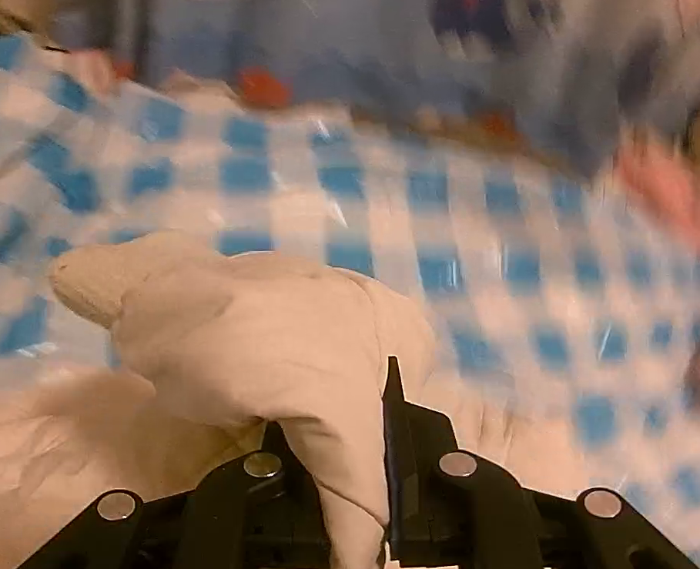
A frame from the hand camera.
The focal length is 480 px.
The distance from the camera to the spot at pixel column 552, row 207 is 60.8 centimeters.
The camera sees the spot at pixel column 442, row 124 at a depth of 81.2 centimeters.
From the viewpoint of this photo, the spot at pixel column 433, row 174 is 57.7 centimeters away.
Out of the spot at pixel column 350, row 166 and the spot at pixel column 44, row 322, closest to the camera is the spot at pixel column 44, row 322.
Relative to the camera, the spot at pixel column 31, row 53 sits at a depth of 38.6 centimeters.
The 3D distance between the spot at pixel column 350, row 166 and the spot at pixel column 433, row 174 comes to 11.1 centimeters.
